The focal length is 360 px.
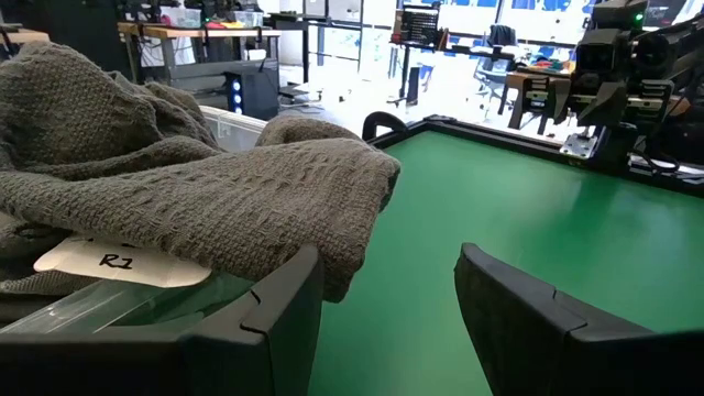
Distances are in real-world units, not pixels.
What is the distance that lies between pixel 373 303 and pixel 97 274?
23.1 centimetres

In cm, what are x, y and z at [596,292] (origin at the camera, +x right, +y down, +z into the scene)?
(21.9, 8.2, 31.9)

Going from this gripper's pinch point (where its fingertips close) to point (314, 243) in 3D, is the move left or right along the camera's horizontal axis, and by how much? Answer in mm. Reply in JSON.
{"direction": "left", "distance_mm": 25}

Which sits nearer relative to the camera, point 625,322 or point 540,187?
point 625,322

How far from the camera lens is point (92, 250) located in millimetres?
117

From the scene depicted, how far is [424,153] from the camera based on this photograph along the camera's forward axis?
646 mm

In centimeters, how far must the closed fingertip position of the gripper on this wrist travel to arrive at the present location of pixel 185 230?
6.9

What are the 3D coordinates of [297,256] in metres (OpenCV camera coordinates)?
(-0.015, 0.015, 0.094)

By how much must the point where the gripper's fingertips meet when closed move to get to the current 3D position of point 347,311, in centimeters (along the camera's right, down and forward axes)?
(-1.7, 7.4, 18.9)

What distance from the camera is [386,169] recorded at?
150 mm

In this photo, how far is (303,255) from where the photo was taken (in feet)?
0.31

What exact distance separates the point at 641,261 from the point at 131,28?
2984 millimetres

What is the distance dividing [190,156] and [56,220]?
6.0 centimetres

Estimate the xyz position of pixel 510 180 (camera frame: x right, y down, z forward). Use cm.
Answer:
(23.5, -3.1, 53.6)

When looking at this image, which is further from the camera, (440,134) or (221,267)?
(440,134)

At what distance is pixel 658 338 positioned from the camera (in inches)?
1.68

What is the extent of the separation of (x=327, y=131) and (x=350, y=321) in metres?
0.16

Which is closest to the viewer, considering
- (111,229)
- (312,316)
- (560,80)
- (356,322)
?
(312,316)

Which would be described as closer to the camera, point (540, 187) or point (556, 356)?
point (556, 356)

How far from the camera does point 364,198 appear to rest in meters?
0.14

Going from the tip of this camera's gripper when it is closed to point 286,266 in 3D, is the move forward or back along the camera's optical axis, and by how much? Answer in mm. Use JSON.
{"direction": "back", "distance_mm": 23}

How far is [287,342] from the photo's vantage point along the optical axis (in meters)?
0.07

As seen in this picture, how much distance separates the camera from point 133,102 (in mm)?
158

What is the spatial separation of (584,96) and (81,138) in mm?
565

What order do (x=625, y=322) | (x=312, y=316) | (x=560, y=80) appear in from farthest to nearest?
(x=560, y=80)
(x=312, y=316)
(x=625, y=322)

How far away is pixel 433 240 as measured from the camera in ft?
1.29

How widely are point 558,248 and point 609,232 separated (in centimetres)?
8.1
